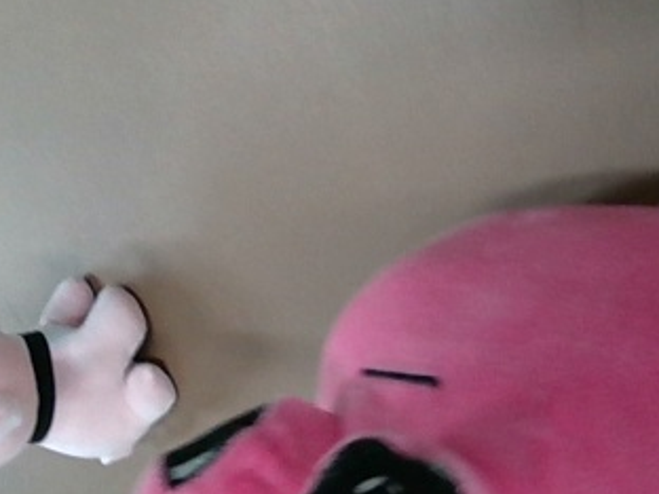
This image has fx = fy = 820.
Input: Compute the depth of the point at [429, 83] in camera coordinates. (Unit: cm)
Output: 32.4 cm
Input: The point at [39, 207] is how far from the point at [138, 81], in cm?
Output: 18.2 cm
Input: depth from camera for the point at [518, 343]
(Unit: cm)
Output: 19.5 cm
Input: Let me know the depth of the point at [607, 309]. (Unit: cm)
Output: 20.0 cm
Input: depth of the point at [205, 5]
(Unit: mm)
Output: 394 mm
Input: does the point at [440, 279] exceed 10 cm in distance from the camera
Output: yep
